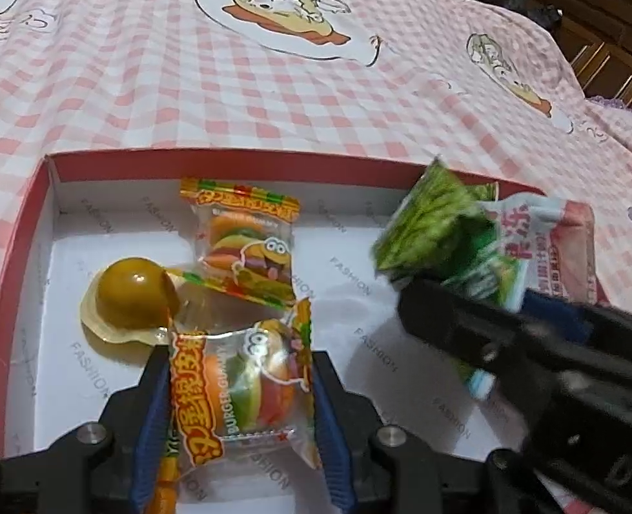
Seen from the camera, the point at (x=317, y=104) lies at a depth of 32.3 centimetres.
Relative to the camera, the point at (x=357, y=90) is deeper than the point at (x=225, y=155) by 22.6 centimetres.
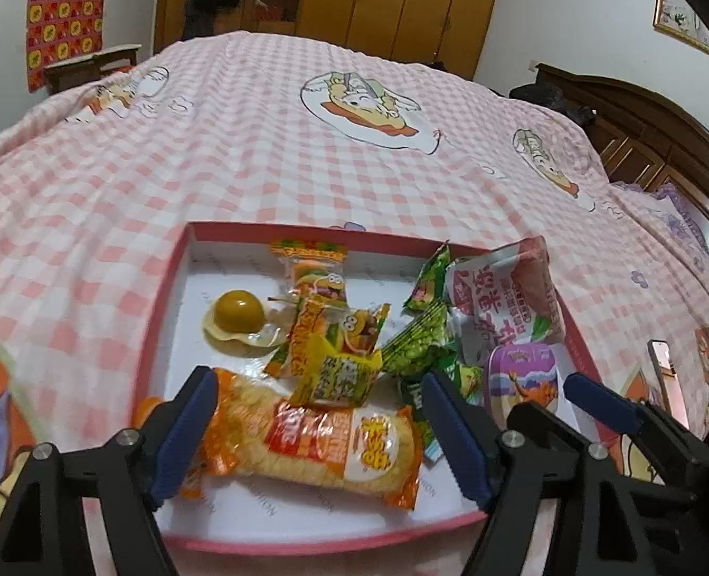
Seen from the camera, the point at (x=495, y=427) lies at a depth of 8.1 centimetres.
